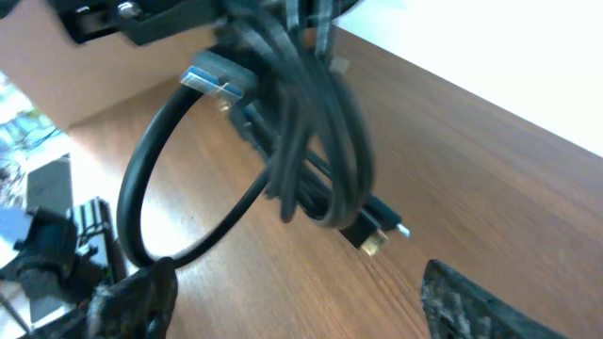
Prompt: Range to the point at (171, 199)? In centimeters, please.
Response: 58.7 centimeters

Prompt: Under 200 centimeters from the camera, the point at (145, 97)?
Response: Yep

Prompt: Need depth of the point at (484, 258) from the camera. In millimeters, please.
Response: 413 millimeters

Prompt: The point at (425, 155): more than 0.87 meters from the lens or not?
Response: Nope

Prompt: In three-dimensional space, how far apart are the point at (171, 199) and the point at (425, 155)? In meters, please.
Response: 0.479 meters

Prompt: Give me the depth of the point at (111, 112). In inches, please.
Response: 33.0 inches

